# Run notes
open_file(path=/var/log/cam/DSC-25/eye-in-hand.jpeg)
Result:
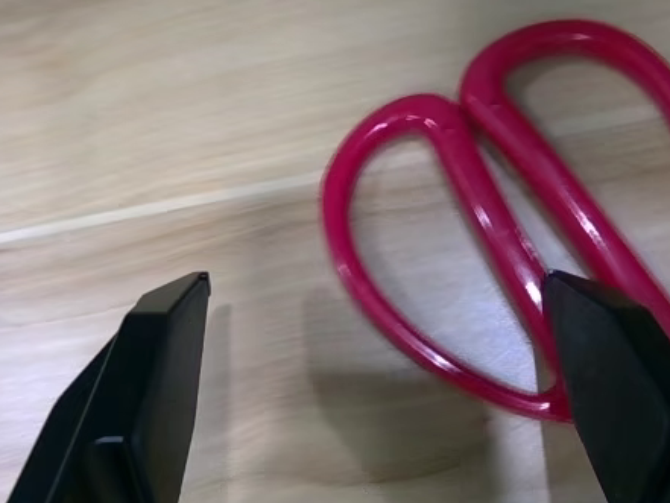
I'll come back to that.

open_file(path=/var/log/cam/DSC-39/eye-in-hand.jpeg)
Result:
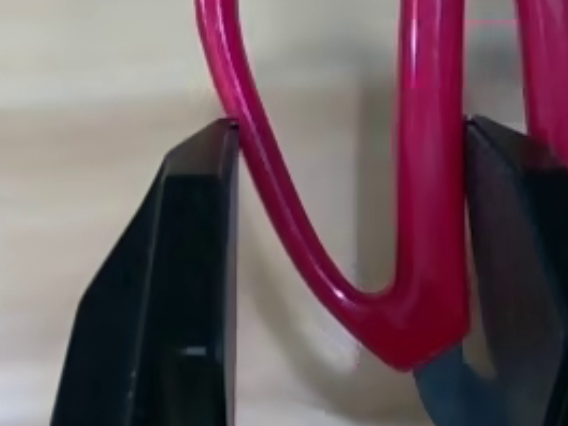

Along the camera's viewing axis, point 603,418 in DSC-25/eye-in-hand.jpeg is 100mm out.
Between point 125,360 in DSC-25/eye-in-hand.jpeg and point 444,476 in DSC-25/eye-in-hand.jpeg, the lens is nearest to point 125,360 in DSC-25/eye-in-hand.jpeg.
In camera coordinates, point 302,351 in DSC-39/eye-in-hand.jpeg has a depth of 150mm.
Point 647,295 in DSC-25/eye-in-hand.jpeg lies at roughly 126mm from the camera.
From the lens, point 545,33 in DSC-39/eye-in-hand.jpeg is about 122mm away.
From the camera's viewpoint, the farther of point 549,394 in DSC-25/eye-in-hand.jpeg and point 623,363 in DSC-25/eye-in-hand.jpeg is point 549,394 in DSC-25/eye-in-hand.jpeg.
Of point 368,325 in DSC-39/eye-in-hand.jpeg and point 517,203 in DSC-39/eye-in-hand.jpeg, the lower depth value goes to point 517,203 in DSC-39/eye-in-hand.jpeg.
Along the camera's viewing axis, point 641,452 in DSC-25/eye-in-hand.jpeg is 87mm out.
